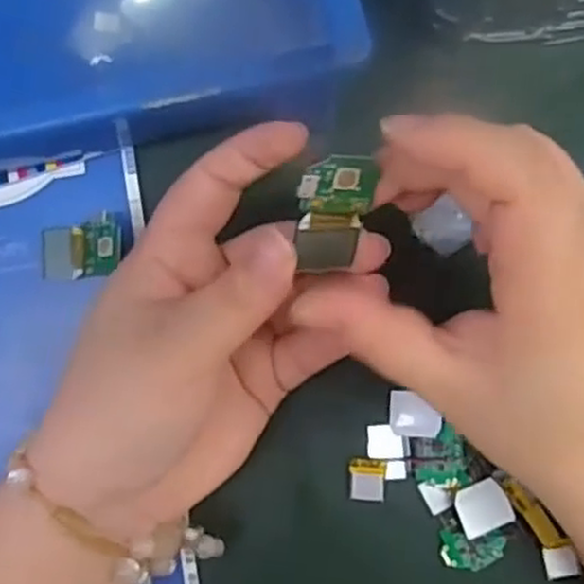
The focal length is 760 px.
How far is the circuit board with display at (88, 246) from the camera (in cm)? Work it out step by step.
Opposite edges: (41, 246), (125, 246)
Physical size ≈ 3.5 cm
Size in the image = 125 - 41 = 84 px
Distance from the camera = focal length × physical size / size in the image = 760 × 3.5 / 84 = 31.7 cm
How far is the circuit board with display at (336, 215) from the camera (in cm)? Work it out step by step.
Opposite edges: (336, 155), (336, 272)
Physical size ≈ 3.5 cm
Size in the image = 272 - 155 = 117 px
Distance from the camera = focal length × physical size / size in the image = 760 × 3.5 / 117 = 22.7 cm
